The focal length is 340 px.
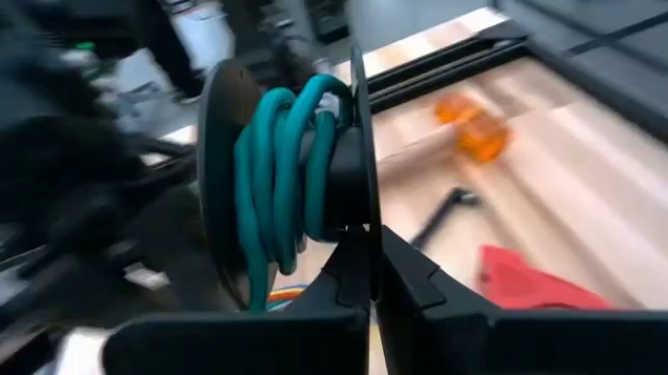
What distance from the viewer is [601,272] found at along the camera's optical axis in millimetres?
301

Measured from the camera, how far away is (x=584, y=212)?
0.340 metres

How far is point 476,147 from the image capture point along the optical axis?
15.94 inches

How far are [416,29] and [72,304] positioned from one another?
241.3 cm

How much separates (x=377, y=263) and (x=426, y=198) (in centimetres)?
34.0

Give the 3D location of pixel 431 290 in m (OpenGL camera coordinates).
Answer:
(0.019, -0.020, -0.065)

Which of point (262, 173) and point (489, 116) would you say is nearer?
point (262, 173)

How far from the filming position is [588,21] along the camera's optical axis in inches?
71.03

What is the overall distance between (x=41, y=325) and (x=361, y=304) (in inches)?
5.49

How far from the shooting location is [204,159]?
3.44 inches

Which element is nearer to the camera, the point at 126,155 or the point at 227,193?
the point at 227,193

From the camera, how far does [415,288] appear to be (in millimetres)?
66

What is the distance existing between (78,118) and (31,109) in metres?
0.016

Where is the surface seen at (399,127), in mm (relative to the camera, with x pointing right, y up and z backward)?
(95, 88, -500)

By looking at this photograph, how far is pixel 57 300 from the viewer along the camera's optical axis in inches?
4.96

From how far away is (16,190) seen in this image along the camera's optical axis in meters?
0.124

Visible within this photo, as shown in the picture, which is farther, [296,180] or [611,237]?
[611,237]

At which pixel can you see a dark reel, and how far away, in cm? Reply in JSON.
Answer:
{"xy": [347, 185], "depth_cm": 10.1}
